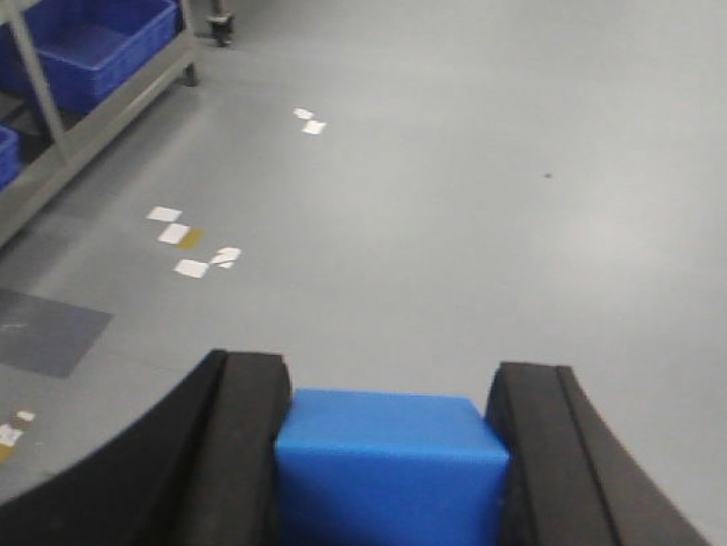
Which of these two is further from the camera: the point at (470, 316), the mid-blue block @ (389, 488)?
point at (470, 316)

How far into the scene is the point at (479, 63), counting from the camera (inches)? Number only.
86.9

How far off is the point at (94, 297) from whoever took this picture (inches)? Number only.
55.1

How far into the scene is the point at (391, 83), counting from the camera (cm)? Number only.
209.6

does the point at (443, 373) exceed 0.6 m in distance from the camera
yes

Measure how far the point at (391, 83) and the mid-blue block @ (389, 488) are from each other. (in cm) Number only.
209.1

